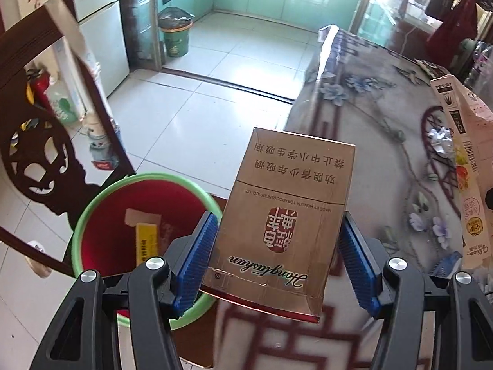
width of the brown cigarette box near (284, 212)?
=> about 52mm
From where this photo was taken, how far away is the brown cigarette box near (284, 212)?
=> about 106mm
